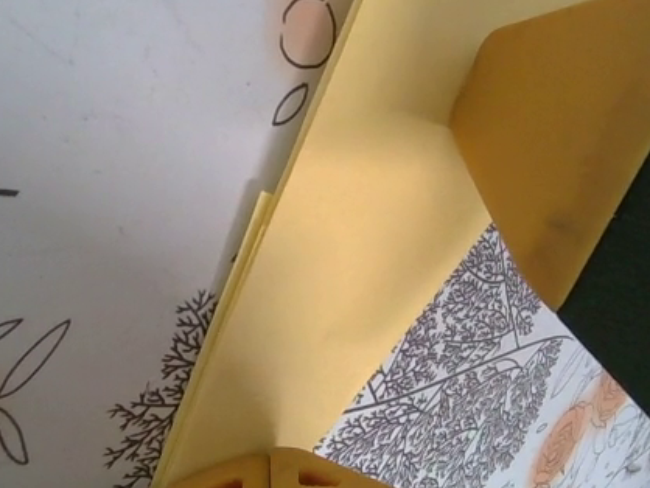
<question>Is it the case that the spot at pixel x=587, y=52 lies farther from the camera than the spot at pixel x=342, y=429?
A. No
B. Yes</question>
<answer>A</answer>
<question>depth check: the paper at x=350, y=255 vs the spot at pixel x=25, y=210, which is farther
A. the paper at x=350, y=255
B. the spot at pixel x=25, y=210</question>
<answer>A</answer>
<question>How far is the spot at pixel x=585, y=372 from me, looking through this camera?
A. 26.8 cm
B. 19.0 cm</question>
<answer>B</answer>
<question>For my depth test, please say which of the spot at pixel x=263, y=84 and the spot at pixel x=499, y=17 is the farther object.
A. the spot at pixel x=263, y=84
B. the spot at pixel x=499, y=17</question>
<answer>B</answer>
